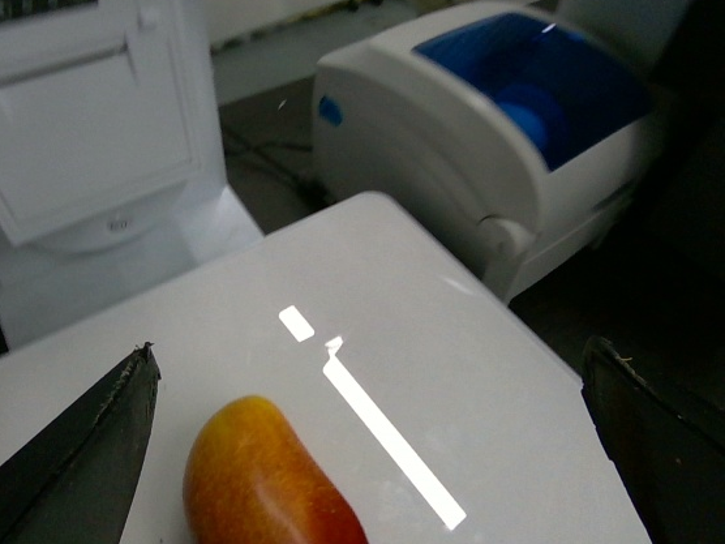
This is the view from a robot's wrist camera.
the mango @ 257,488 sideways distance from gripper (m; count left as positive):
0.03
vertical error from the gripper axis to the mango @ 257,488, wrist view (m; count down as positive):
0.12
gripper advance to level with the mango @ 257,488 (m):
0.05
